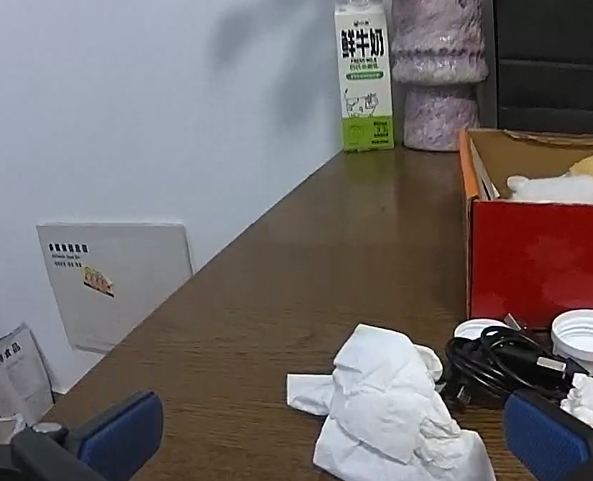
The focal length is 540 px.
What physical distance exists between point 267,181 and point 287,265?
57.4 cm

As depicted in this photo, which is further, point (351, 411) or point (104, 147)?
point (104, 147)

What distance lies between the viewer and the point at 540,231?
240 millimetres

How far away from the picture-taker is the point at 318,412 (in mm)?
218

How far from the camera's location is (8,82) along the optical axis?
1.07 meters

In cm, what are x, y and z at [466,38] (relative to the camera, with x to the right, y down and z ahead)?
(21.9, -26.8, 64.5)

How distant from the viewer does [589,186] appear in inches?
13.34

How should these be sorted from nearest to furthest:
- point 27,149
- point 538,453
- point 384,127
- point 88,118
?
point 538,453
point 384,127
point 88,118
point 27,149

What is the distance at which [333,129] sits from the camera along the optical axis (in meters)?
0.87

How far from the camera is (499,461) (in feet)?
0.60

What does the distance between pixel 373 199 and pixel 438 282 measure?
0.646ft

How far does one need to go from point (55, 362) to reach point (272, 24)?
1060 mm

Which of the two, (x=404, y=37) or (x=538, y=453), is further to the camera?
(x=404, y=37)

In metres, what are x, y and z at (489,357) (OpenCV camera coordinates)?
(0.080, 0.049, 0.210)

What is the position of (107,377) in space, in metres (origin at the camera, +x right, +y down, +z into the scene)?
(-0.102, 0.073, 0.269)

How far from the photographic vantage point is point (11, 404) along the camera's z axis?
123.2 cm

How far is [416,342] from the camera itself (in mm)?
271

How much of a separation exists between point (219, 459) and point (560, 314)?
183 mm

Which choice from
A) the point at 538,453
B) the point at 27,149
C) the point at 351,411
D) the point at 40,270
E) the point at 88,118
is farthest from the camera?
the point at 40,270

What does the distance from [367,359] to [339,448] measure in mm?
34

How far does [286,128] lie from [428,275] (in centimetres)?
60.0

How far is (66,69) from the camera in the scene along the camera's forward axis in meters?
1.01

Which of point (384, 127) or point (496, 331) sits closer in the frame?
point (496, 331)
